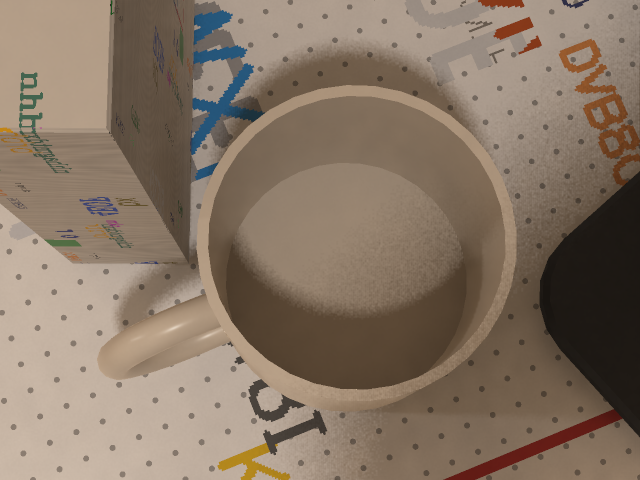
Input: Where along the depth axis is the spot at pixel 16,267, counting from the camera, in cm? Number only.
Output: 42.8
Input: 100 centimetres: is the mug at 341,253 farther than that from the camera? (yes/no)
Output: No.
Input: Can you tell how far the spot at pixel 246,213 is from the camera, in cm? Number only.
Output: 42.5
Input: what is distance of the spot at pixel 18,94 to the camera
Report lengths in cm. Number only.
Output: 25.3
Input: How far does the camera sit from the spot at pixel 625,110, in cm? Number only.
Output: 43.9
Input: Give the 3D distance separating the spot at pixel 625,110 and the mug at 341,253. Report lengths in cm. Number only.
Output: 10.7
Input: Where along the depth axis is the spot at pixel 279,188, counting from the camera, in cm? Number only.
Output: 42.9
